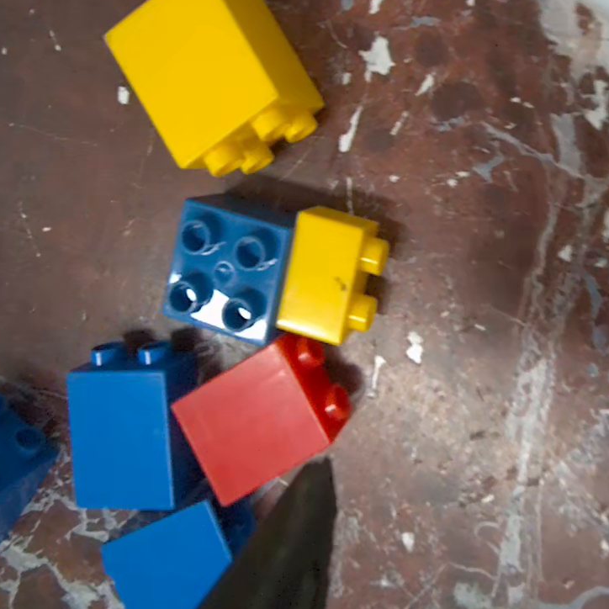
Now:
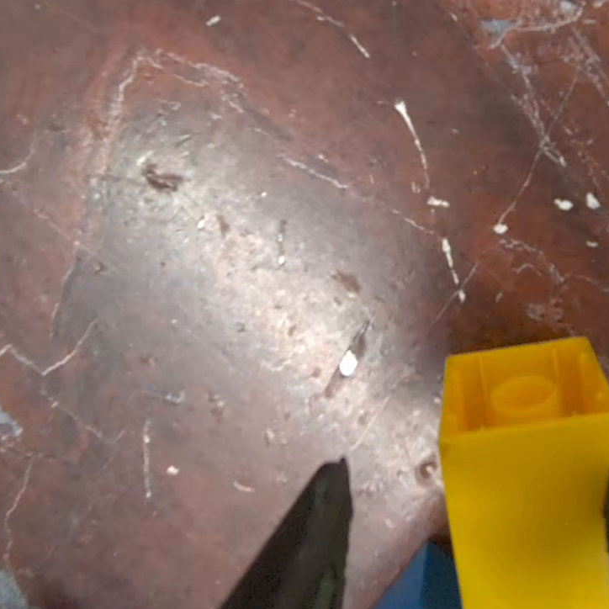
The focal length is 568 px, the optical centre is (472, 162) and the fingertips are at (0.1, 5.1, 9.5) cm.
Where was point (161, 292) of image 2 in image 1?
out of view
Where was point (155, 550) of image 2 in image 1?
[56, 294]
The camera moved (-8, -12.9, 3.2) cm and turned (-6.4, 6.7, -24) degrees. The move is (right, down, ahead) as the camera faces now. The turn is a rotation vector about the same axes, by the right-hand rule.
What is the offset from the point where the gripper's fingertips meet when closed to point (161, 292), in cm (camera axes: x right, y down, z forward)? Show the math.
Match in image 1: out of view, so can't triangulate
Depth ≈ 12.9 cm
Right of the camera ≈ -7.1 cm
Down from the camera ≈ 2.7 cm
Offset = (right, down, depth) − fingertips = (-7.1, 2.7, 12.9) − (0.1, 5.1, 9.5) = (-7.2, -2.4, 3.4) cm
Between the fingers? no
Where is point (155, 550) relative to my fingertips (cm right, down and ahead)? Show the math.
Match in image 1: (56, 294)
Lens distortion: small
Corrected for the turn = (56, 294) rotated by (6.4, -6.7, 24) degrees = (-60, 29)
Disparity in y = 29 − 550 = -521 px
Pixels from centre = 29 − 162 = -133 px
Depth = (focal length × move down − pixels from centre × move ahead) / disparity = (568 × (-12.9) − (-133) × 3.2) / (-521) = (-7327.2 − (-425.6)) / (-521) = -6901.6 / (-521) = 13.2 cm
Right of the camera ≈ -7.4 cm
Down from the camera ≈ 8.4 cm
Offset = (right, down, depth) − fingertips = (-7.4, 8.4, 13.2) − (0.1, 5.1, 9.5) = (-7.5, 3.3, 3.7) cm
Between the fingers? no
